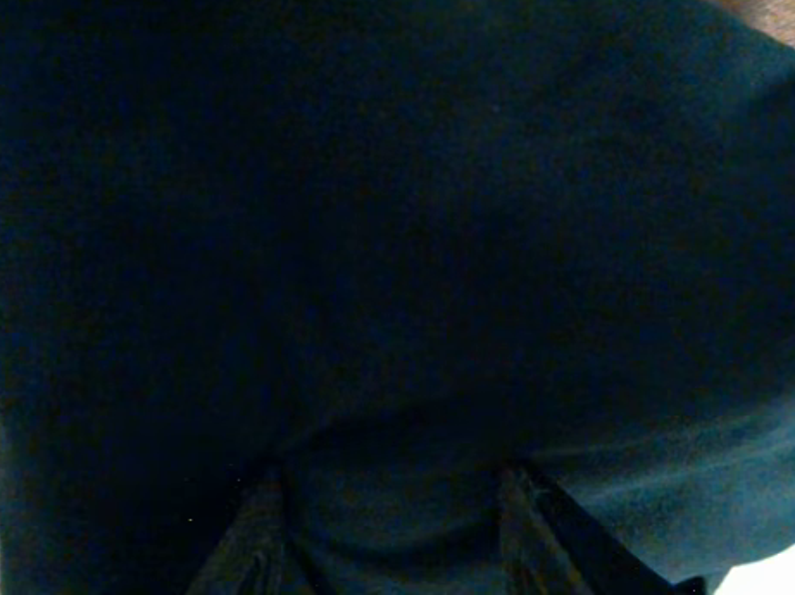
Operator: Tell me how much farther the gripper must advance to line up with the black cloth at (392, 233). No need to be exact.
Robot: 3 centimetres more.
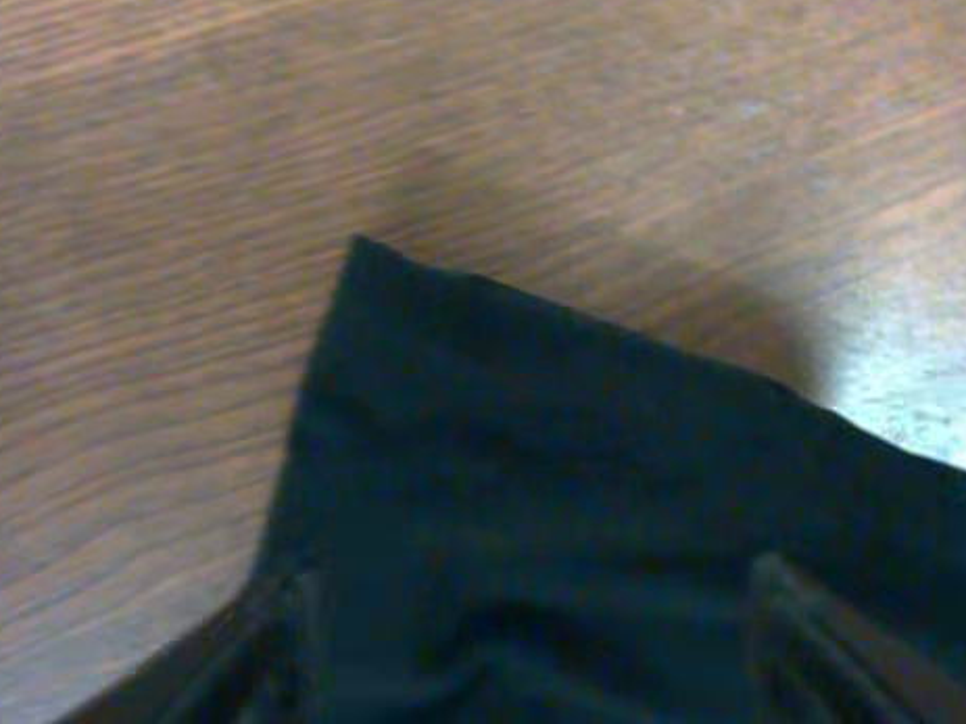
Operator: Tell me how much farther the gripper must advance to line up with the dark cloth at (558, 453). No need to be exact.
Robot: 6 centimetres more.
